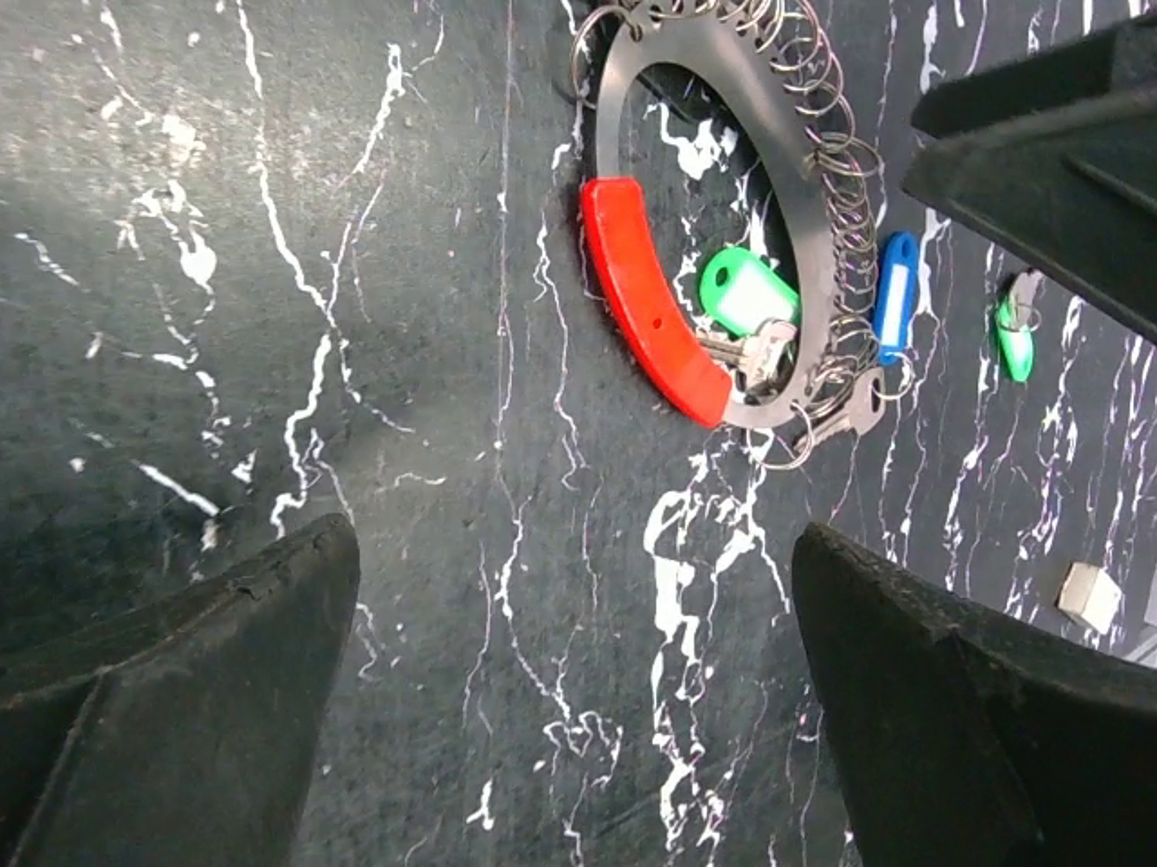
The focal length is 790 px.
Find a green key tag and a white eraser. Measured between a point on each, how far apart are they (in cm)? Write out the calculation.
Green key tag: pixel (743, 293), depth ≈ 24.0 cm
White eraser: pixel (1091, 596), depth ≈ 47.1 cm
Gap across the image ≈ 29.5 cm
Depth gap = 47.1 - 24.0 = 23.1 cm
Distance = √(gap across the image² + depth gap²) = √(29.5² + 23.1²) = 37.5 cm
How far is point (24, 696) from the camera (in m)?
0.064
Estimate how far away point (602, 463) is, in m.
0.221
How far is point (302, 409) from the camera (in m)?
0.165
